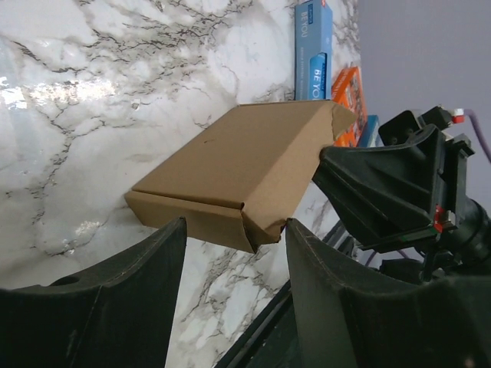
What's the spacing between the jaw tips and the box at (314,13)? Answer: My estimate: 11.6 in.
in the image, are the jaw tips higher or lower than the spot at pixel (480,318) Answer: In the image, the jaw tips appear higher than the spot at pixel (480,318).
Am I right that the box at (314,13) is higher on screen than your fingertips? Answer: Yes.
